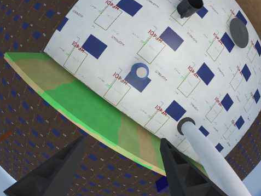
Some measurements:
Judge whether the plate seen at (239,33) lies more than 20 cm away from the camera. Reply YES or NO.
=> YES
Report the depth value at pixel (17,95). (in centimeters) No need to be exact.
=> 136 cm
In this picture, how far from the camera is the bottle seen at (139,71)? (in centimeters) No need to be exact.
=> 35 cm
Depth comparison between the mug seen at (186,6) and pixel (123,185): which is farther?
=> pixel (123,185)
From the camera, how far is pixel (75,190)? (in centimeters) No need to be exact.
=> 188 cm
